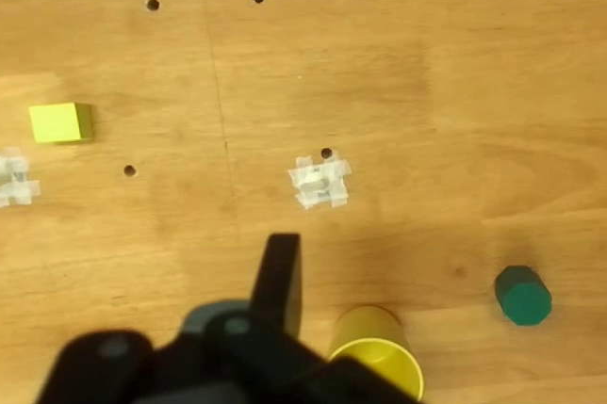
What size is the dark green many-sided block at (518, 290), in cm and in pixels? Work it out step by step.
Actual size ≈ 5.2 cm
Opposite edges: (504, 268), (540, 323)
Apparent size = sqrt((540 - 504)^2 + (323 - 268)^2) = 66 px
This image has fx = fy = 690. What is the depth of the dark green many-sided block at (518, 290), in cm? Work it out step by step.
Depth = focal length * actual size / apparent size = 690 * 5.2 / 66 = 54.4 cm
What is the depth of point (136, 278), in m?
0.580
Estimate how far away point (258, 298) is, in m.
0.127
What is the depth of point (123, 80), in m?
0.540
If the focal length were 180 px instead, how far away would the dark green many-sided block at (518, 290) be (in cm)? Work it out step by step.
Depth = focal length * actual size / apparent size = 180 * 5.2 / 66 = 14.2 cm
